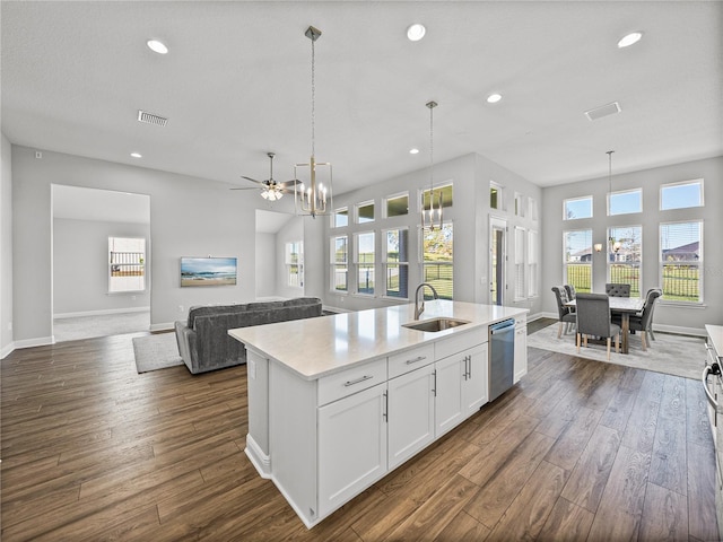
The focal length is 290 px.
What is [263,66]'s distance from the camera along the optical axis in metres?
2.96

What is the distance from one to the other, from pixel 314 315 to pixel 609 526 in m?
3.89

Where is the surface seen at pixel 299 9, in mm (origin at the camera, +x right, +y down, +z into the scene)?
(-487, -2069, 2303)

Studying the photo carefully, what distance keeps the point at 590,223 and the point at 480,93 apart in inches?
221

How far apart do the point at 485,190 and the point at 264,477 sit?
5.60m

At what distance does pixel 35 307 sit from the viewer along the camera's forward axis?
5.09m

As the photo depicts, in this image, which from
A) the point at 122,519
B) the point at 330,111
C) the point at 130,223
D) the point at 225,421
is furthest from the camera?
the point at 130,223

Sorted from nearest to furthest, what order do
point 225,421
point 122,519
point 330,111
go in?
point 122,519 → point 225,421 → point 330,111

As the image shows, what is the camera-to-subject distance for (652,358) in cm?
428

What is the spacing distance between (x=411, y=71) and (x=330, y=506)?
12.3 ft

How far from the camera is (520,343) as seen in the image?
10.9ft

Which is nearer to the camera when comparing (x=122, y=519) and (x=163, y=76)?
(x=122, y=519)

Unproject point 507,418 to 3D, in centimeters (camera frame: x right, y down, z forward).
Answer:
(136, 137, 271)

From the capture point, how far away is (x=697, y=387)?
3266 mm

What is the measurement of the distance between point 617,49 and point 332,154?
4.01 meters

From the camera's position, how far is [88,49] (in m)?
2.70

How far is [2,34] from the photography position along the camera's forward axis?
8.26 feet

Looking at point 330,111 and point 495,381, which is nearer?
point 495,381

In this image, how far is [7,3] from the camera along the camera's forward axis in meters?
2.22

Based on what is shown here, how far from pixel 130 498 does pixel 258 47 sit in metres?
3.62

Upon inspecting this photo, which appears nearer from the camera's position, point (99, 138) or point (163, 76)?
point (163, 76)

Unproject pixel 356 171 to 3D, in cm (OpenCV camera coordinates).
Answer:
(-11, -225, 654)

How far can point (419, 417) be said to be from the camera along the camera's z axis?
2.10 metres
